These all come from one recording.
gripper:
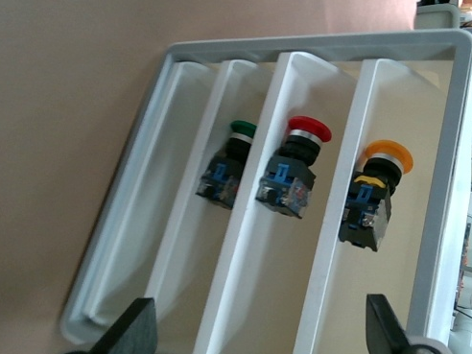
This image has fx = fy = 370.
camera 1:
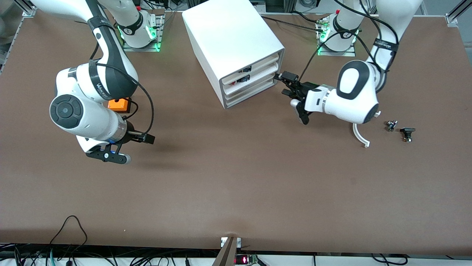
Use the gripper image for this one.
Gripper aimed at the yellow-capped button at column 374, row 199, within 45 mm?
No
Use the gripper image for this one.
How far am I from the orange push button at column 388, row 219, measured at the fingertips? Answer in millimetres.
Estimated at 137 mm.
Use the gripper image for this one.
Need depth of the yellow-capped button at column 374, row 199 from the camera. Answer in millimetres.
It's roughly 253 mm from the lens.
